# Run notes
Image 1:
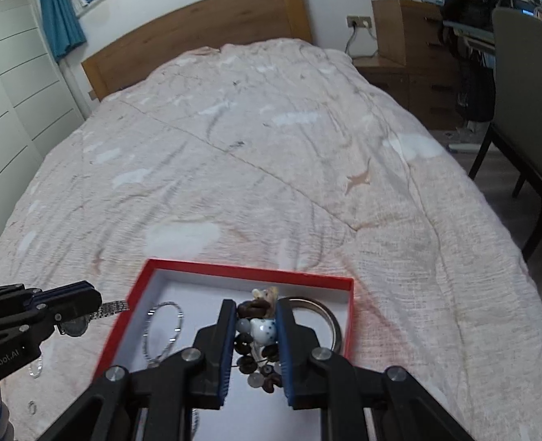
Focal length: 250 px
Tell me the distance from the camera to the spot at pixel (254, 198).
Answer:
It's about 12.6 in away.
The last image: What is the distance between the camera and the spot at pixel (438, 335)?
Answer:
Depth: 5.8 in.
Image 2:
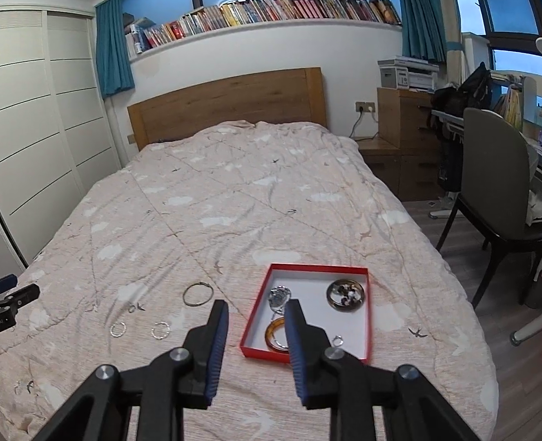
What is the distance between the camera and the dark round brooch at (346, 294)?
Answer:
Its depth is about 18.1 in.
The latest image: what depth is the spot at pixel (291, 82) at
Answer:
I'd say 65.8 in.
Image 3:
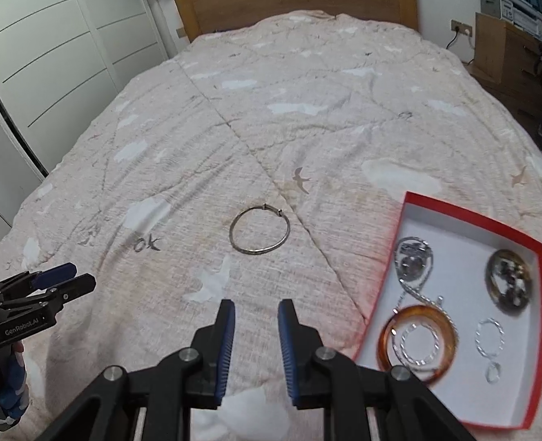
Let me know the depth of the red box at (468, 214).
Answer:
Close to 8.4 in.
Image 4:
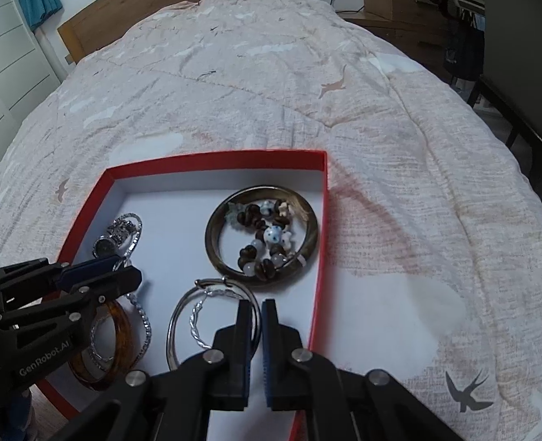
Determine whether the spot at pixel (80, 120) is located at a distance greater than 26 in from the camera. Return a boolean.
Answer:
False
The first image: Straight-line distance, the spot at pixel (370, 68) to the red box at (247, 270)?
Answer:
Estimated: 55.0 in.
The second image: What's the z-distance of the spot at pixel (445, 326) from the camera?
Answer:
13.3 in from the camera.
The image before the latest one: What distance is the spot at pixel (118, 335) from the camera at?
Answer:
It's 8.9 in away.
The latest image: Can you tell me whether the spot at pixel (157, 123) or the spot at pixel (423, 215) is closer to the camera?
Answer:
The spot at pixel (423, 215) is in front.
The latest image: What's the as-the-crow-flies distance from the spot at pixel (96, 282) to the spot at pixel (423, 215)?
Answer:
It's about 8.3 in.
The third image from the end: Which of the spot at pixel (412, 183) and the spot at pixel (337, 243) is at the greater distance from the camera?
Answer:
I think the spot at pixel (412, 183).
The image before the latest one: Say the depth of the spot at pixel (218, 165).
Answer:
The spot at pixel (218, 165) sits about 14.9 in away.
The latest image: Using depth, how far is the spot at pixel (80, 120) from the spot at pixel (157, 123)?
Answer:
About 13.0 in, straight-line.
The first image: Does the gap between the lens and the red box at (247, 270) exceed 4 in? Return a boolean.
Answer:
True
